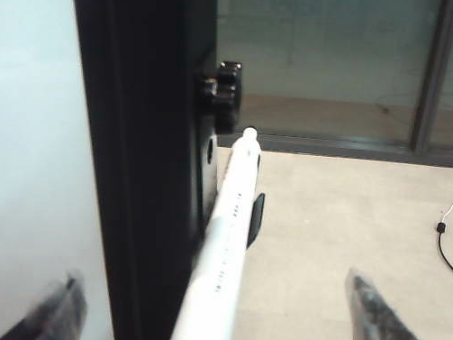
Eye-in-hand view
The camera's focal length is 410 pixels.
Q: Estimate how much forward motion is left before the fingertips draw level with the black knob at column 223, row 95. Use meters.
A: 0.045 m.
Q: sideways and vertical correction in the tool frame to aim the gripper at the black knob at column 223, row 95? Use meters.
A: Left: 0.001 m, up: 0.027 m.
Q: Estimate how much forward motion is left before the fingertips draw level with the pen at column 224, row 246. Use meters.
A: 0.029 m.
